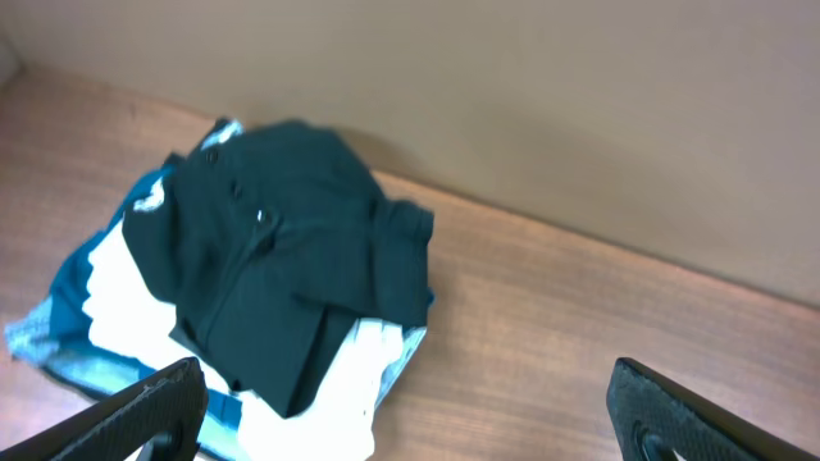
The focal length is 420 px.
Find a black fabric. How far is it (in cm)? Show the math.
Position in the image: (277, 247)
Endpoints: (189, 334), (375, 184)
Apparent size = sqrt((375 - 189)^2 + (334 - 184)^2) = 239 px
Real size: about 16.5 cm
Depth = focal length * real size / apparent size = 420 * 16.5 / 239 = 29.0 cm
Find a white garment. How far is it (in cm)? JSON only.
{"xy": [326, 434], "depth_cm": 27.7}
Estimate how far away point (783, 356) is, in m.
0.506
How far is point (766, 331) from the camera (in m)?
0.519
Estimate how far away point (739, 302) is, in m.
0.532
